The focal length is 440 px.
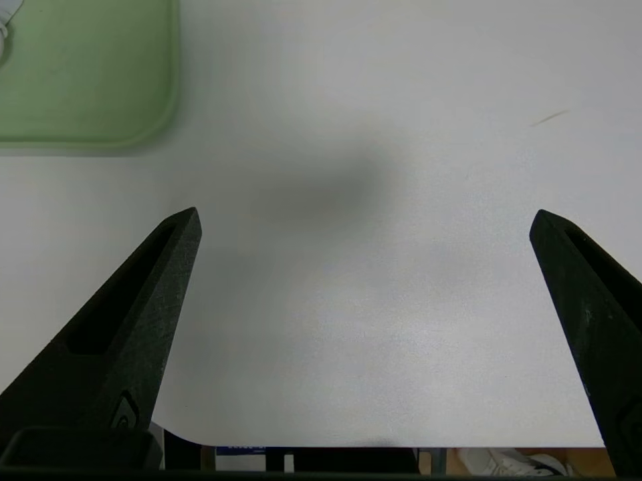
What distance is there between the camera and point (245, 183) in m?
0.238

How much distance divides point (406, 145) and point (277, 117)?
72 millimetres

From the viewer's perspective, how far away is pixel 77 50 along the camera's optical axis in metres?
0.231

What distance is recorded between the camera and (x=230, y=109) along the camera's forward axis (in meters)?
0.235

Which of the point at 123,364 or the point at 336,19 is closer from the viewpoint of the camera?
the point at 123,364

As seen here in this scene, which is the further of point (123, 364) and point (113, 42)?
point (113, 42)

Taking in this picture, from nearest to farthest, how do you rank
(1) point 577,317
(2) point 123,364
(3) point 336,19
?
(2) point 123,364 < (1) point 577,317 < (3) point 336,19

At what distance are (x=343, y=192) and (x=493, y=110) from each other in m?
0.093

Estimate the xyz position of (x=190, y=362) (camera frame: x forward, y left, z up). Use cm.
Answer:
(24.7, 7.4, -7.0)

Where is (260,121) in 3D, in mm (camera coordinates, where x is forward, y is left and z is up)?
(235, 33, 64)

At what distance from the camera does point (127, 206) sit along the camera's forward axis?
24.0 centimetres

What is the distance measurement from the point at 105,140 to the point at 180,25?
73 mm

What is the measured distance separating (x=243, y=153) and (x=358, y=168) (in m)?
0.063

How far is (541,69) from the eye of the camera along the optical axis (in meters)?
0.231

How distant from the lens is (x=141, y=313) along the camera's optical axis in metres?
0.082

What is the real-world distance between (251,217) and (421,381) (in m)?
0.134

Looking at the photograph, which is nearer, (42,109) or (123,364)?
(123,364)

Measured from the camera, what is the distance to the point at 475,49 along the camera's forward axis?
0.231 metres

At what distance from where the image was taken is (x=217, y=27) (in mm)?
232

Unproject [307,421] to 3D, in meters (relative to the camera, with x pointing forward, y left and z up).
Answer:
(0.249, 0.008, -0.105)

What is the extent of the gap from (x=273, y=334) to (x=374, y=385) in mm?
65

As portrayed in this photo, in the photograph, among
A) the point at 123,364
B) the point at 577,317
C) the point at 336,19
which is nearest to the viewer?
the point at 123,364

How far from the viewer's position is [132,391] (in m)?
0.078
